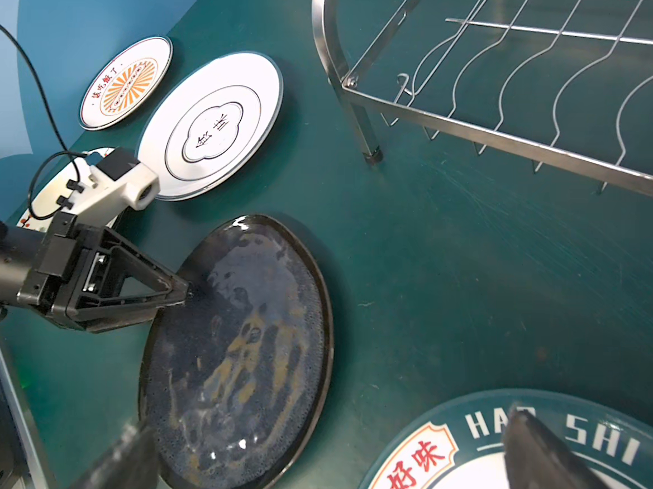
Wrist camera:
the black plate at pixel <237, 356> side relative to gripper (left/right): Left.
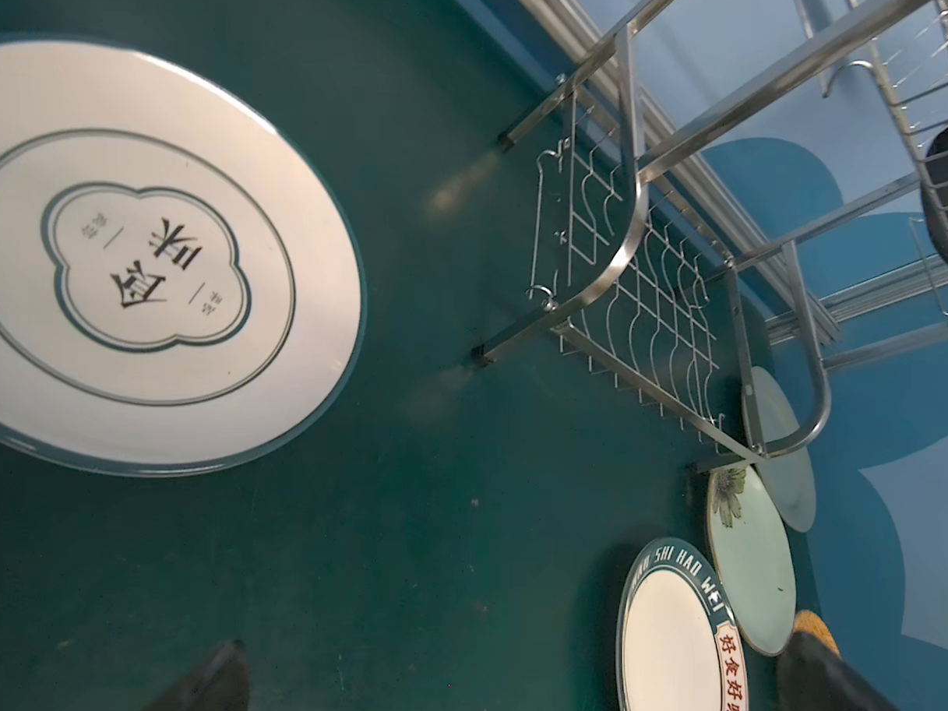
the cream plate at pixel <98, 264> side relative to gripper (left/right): Left.
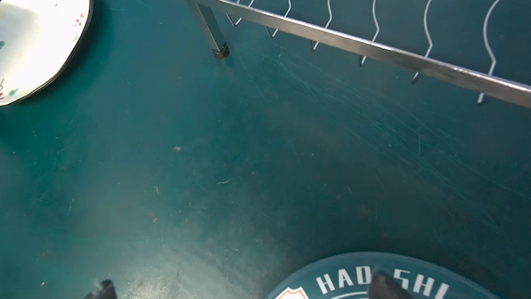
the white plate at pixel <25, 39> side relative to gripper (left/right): Left.
